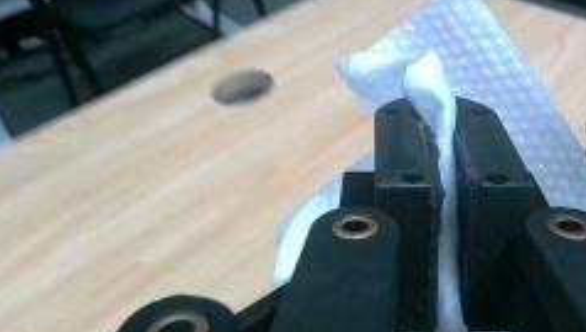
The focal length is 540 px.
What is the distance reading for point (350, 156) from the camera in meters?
0.353

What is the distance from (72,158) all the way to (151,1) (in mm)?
751

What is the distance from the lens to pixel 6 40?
194.4 cm

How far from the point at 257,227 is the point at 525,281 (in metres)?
0.258

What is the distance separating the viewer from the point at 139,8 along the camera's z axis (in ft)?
3.525

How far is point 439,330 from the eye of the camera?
84mm

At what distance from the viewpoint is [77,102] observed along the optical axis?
134.7cm

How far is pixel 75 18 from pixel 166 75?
0.678 metres

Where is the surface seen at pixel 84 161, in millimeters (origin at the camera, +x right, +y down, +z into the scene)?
(-145, -5, 409)

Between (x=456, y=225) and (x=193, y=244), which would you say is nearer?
(x=456, y=225)

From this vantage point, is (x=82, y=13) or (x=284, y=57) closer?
(x=284, y=57)

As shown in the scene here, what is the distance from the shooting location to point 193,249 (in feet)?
1.052

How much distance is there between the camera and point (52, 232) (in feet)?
1.173

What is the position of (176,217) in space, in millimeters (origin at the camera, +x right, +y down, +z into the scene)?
(-69, 31, 345)

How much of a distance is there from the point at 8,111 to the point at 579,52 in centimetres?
166.4

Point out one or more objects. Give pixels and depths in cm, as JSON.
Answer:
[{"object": "white embossed tissue", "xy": [501, 77], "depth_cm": 12.8}]

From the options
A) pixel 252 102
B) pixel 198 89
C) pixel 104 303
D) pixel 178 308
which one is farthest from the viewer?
pixel 198 89

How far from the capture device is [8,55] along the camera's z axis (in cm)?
198.1
